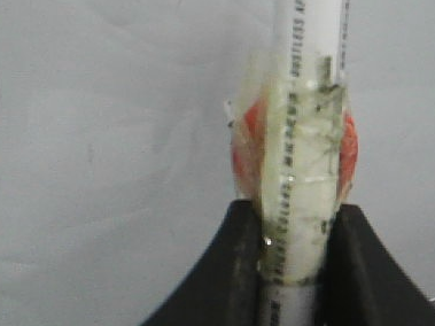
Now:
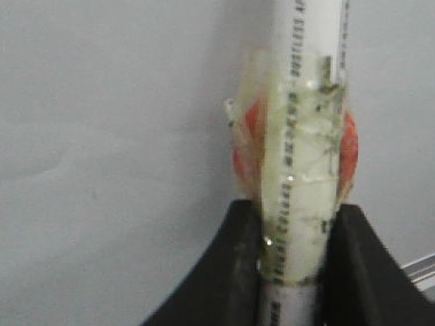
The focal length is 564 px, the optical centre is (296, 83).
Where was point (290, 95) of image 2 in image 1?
moved
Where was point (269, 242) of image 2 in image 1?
moved
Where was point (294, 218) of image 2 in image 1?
moved
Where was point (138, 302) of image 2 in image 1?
hidden
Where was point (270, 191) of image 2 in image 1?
moved
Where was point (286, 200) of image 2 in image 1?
moved
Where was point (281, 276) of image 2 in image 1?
moved
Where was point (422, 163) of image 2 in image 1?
[432, 217]
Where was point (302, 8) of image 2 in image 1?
moved
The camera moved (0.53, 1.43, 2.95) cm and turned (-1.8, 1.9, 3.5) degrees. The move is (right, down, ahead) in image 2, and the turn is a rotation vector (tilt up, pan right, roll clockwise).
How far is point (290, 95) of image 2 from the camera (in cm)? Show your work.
Same point in image 1: it moved, so can't triangulate
Depth by eye ≈ 11.6 cm
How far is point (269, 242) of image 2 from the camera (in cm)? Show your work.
Same point in image 1: it moved, so can't triangulate
Depth by eye ≈ 11.9 cm
